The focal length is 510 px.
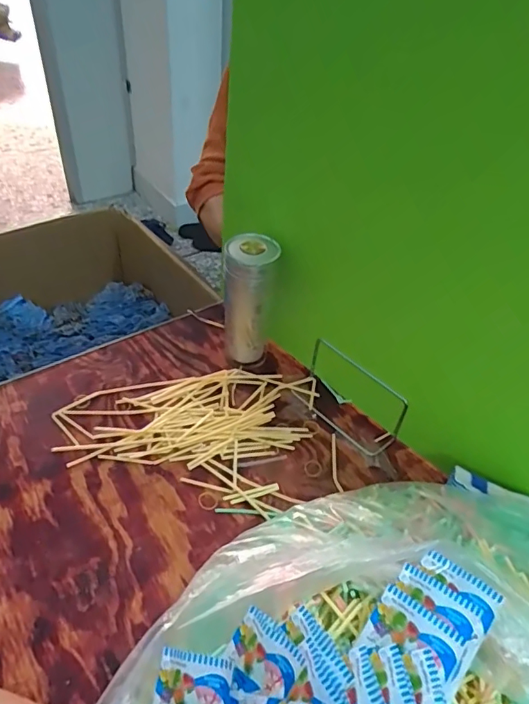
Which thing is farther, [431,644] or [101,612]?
[101,612]

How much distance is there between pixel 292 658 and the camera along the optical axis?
0.384m

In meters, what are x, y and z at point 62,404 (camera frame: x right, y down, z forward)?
(-0.273, 0.072, 0.690)

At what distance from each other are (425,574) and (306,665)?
0.120 meters

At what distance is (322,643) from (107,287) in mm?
1068

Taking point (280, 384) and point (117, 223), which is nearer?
point (280, 384)

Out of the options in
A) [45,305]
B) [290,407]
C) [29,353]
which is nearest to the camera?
[290,407]

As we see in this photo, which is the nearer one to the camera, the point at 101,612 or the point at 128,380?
the point at 101,612

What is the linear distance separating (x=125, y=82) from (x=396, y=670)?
2.181 metres

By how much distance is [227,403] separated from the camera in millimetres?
686

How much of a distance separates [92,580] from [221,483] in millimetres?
170

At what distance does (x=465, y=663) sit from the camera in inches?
15.17

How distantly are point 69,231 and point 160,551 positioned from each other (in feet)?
2.837

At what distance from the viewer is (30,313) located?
118.6 cm

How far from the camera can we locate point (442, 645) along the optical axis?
1.241ft

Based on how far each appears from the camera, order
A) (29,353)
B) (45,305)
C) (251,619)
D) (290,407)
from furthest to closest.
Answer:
(45,305), (29,353), (290,407), (251,619)

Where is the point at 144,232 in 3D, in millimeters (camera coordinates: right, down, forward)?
(-277, -276, 1174)

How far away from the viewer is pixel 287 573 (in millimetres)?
425

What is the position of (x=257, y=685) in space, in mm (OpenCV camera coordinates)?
(-5, 254, 388)

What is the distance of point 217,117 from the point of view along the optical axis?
0.864 metres

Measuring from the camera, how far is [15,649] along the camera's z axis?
46.9cm

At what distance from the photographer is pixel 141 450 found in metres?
0.627

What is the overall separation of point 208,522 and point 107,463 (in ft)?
0.487
